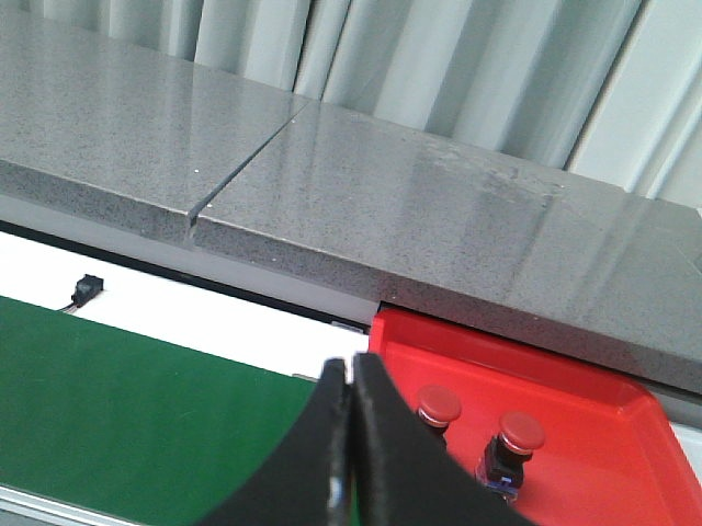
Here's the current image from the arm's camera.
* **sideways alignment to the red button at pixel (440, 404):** 7 cm right
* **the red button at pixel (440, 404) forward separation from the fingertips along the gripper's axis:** 28 cm
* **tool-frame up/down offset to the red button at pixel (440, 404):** 21 cm down
